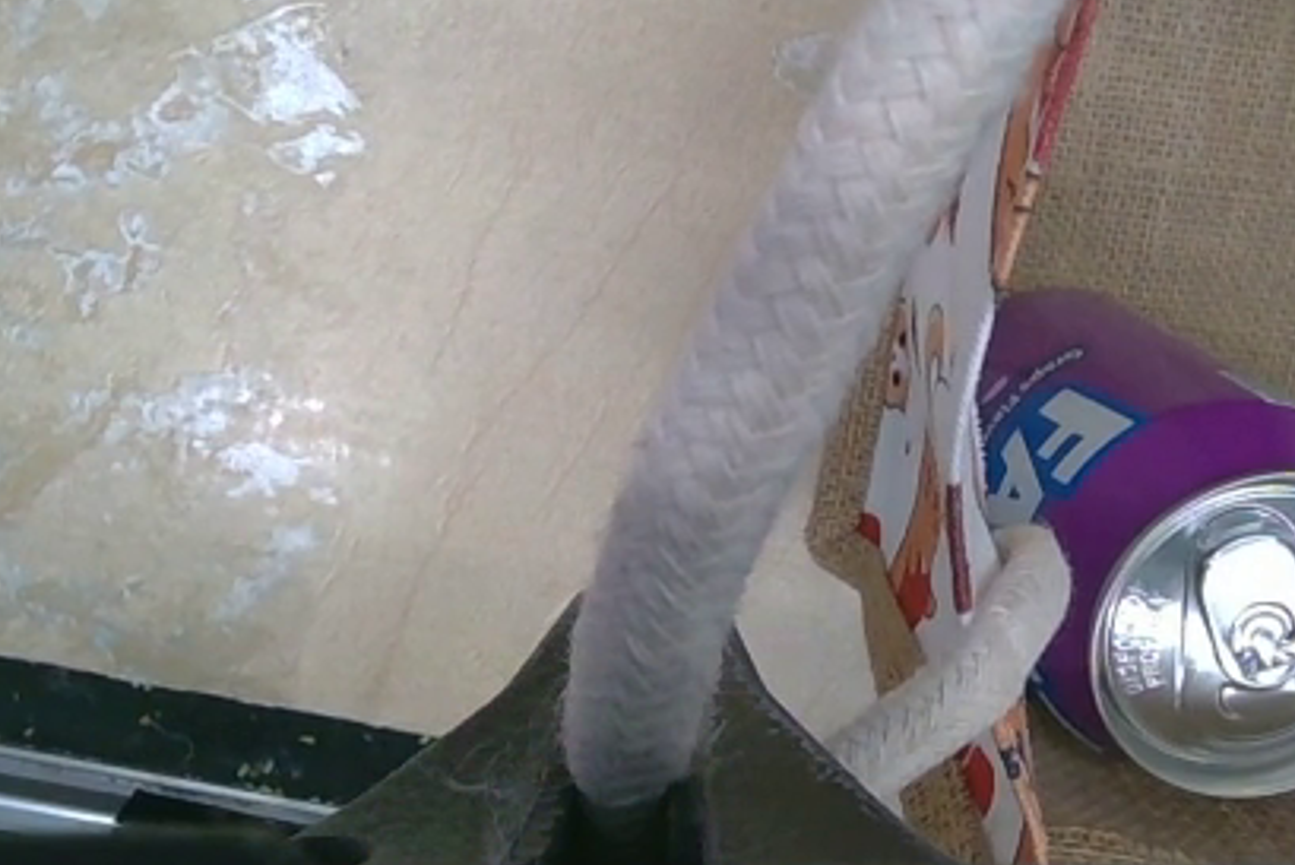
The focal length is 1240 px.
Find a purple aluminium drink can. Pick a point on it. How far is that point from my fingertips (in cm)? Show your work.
Where the fingertips would meet: at (650, 617), depth ≈ 14.8 cm
Purple aluminium drink can: at (1249, 635), depth ≈ 18.1 cm
Forward = object depth - fingertip depth = 18.1 - 14.8 = 3.3 cm
Right of the fingertips ≈ 8.6 cm
Down from the fingertips ≈ 0.8 cm
Distance = √(forward² + right² + down²) = √(3.3² + 8.6² + 0.8²) = 9.2 cm
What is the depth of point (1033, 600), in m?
0.14
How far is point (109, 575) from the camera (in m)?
0.29
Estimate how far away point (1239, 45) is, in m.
0.27
